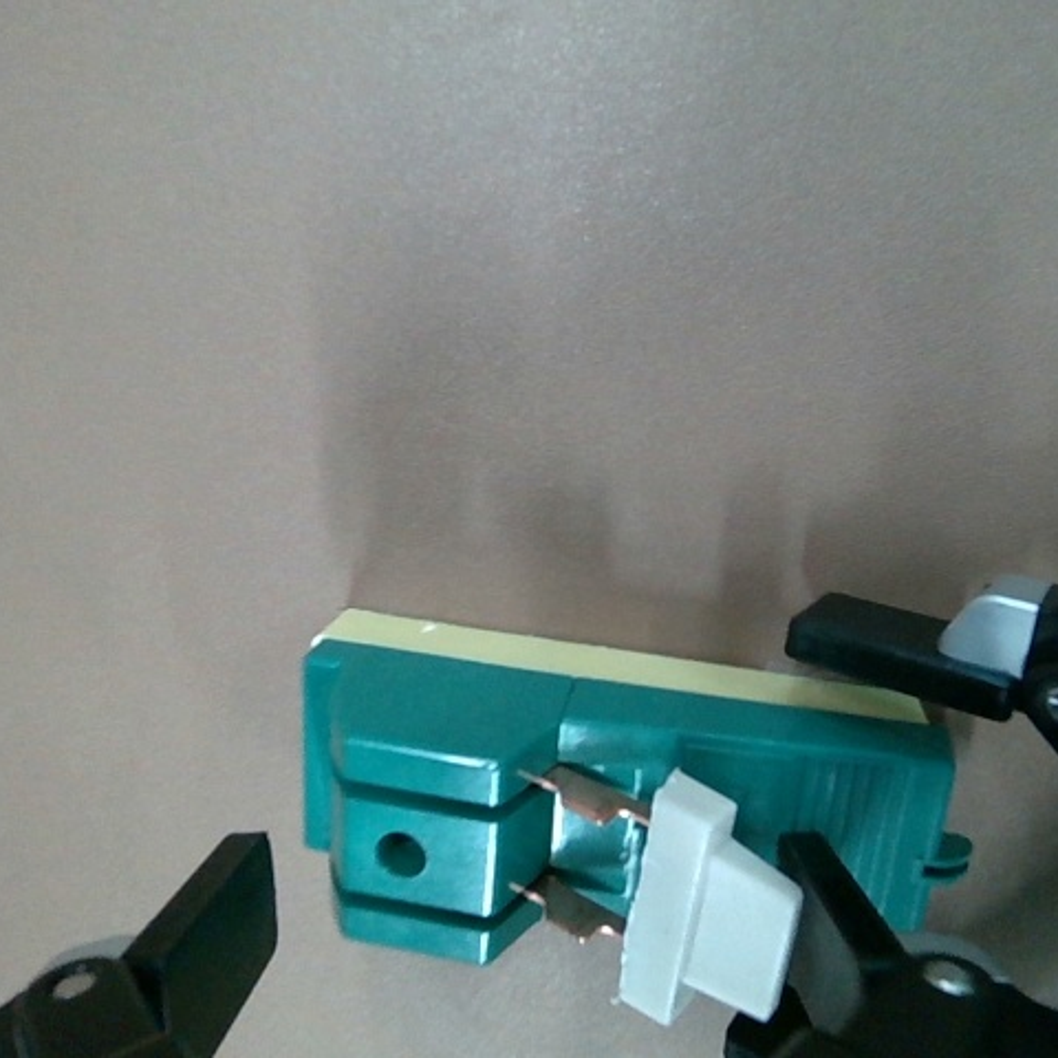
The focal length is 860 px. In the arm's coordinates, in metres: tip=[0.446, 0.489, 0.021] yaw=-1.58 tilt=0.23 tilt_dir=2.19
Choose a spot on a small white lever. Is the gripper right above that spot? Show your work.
Small white lever: at (710, 929)
Going straight down, the gripper lands at: (526, 842)
Error right in the picture ~ 0.036 m
Error up in the picture ~ 0.006 m, ignoring height (the point only appears below the landing spot because of the viewpoint)
Picture right, in the arm's axes = (cos(yaw), sin(yaw)) = (cos(-1.58), sin(-1.58)) = (-0.009, -1.000)
Picture up, in the arm's axes = (-sin(yaw), cos(yaw)) = (1.000, -0.009)
Move = error right * picture right + error up * picture up = 0.036 * (-0.009, -1.000) + 0.006 * (1.000, -0.009) = (0.006, -0.036) m
New position = tip + move = (0.446, 0.489) + (0.006, -0.036) = (0.452, 0.453) m
Distance to move = sqrt(0.006**2 + (-0.036)**2) = 0.036 m
Lined up (within 0.02 m)? 0.036 >= 0.02, so no
